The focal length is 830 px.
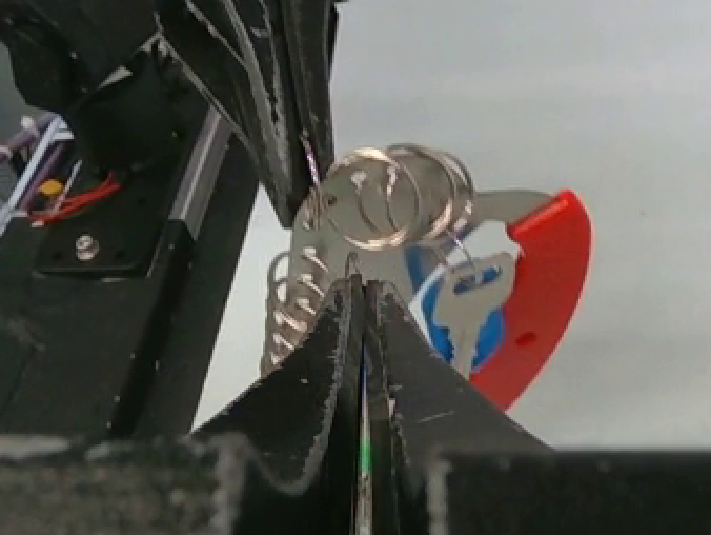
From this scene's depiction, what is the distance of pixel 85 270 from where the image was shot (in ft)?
1.52

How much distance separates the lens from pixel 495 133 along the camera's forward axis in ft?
1.57

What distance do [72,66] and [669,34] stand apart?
356 mm

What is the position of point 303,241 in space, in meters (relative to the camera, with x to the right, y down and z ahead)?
(-0.012, -0.006, 0.195)

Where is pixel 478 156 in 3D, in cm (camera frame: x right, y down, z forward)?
(7.1, -6.4, 47.1)

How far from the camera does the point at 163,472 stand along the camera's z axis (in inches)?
1.37

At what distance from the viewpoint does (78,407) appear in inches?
16.34

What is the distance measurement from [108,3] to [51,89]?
5.6cm

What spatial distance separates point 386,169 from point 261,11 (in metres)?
0.05

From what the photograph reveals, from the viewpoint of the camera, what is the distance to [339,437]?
0.08 metres

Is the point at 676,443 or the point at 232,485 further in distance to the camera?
the point at 676,443

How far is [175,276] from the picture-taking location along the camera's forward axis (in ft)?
1.52

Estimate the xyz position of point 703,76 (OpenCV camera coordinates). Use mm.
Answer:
(206, -112, 474)

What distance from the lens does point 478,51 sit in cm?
52.9

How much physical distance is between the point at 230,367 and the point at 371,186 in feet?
0.81

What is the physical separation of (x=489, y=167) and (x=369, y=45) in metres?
0.15

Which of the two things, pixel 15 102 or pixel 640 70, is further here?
pixel 15 102

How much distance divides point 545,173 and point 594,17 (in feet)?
0.47

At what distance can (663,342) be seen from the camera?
37.6 cm

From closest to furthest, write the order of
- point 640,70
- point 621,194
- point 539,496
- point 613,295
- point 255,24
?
1. point 539,496
2. point 255,24
3. point 613,295
4. point 621,194
5. point 640,70

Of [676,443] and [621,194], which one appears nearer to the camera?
[676,443]

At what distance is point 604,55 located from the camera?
0.50 metres

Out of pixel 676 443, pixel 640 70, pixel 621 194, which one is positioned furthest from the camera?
pixel 640 70
